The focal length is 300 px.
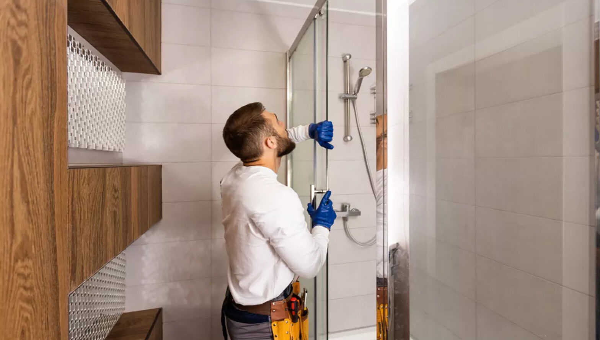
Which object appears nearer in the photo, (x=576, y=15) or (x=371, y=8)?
(x=576, y=15)

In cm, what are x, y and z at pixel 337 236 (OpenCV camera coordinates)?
(19, 34, 155)

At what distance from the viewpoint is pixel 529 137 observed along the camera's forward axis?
1.76 ft

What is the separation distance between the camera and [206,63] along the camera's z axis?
175cm

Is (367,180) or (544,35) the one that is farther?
(367,180)

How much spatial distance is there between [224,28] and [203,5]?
166 mm

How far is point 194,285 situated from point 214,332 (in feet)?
1.00

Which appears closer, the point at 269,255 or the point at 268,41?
the point at 269,255

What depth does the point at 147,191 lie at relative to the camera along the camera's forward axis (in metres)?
1.45

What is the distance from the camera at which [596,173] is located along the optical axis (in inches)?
19.2

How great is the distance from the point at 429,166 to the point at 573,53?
303 millimetres

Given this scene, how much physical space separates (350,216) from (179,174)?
39.1 inches

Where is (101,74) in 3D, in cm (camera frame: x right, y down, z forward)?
(-89, -43, 135)

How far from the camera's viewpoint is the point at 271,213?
3.31 feet

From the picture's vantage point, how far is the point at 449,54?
636 mm

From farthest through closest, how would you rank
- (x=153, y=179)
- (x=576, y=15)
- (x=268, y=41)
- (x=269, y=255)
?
(x=268, y=41), (x=153, y=179), (x=269, y=255), (x=576, y=15)

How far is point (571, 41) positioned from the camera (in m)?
0.51

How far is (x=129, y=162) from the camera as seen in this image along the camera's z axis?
5.43 feet

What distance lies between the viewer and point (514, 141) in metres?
0.55

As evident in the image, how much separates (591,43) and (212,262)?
1.79m

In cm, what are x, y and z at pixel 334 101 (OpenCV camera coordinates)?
(14, -29, 125)

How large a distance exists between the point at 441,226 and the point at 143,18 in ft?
4.78

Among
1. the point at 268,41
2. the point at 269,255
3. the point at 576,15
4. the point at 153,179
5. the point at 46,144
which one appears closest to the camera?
the point at 576,15
